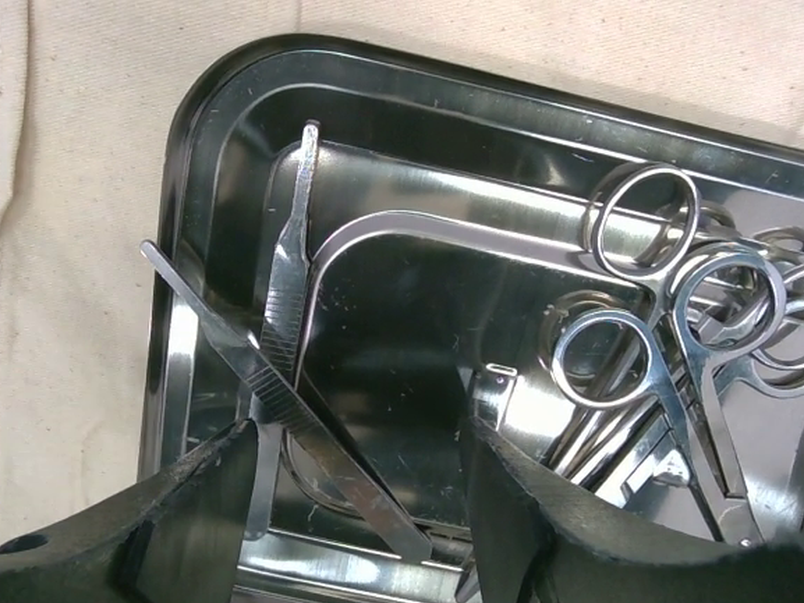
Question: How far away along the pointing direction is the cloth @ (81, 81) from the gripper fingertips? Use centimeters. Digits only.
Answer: 5.4

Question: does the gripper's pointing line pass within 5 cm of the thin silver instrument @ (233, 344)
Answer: yep

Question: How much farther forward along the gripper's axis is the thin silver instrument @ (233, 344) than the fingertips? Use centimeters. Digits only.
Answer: 1.7

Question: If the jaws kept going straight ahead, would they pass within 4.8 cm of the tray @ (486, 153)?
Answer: nope

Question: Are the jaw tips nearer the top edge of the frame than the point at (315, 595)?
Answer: yep

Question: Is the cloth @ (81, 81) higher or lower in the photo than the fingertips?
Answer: higher

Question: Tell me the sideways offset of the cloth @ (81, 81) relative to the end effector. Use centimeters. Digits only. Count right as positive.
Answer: -6.7

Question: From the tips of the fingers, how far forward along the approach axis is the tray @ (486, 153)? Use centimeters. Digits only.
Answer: 4.1

